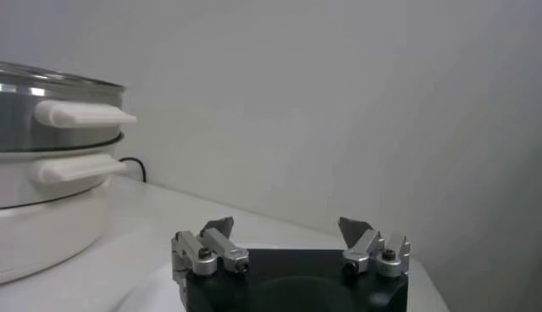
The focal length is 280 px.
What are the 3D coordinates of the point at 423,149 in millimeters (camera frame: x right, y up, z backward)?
(281, 14, -520)

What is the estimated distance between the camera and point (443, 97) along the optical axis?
19.66 inches

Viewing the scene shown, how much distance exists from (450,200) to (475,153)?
0.317 feet

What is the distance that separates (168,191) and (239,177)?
0.172 meters

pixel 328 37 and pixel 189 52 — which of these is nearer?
pixel 328 37

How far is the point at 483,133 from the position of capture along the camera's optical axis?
0.493 meters

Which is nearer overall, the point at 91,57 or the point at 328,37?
the point at 328,37

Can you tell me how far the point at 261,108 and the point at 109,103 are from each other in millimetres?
298

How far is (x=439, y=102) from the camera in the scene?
502mm

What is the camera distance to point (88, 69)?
667 mm

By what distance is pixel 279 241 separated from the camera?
0.502 m

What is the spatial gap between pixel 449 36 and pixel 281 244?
472 millimetres

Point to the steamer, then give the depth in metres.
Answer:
(34, 119), 0.263 metres

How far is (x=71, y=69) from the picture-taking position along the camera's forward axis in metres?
0.678

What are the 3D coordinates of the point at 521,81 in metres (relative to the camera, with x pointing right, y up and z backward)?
(0.422, 0.128, -0.469)

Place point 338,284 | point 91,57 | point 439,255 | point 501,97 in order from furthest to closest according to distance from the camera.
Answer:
point 91,57 > point 439,255 > point 501,97 > point 338,284

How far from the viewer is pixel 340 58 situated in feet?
1.741

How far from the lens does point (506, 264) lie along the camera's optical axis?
0.516m
